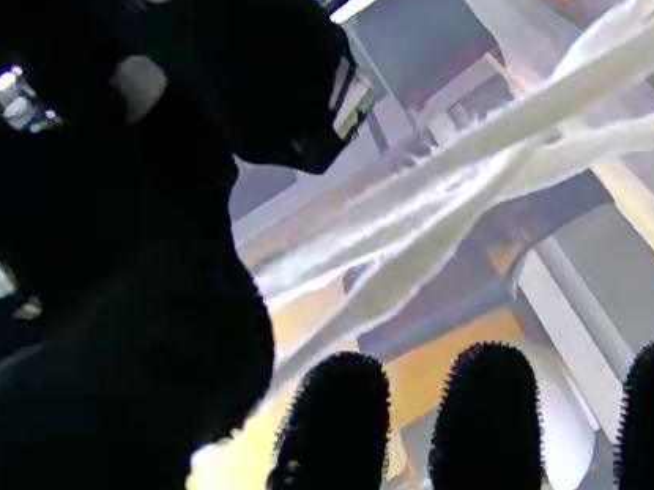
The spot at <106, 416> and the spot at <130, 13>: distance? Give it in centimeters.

Roughly 6.0 cm.

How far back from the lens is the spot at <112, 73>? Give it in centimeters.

Roughly 12.4 cm.

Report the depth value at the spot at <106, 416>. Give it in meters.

Roughly 0.072 m.

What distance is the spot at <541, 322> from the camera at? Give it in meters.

Roughly 0.623 m.

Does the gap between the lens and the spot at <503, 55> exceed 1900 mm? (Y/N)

N.

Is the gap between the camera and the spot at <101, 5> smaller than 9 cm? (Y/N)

N.

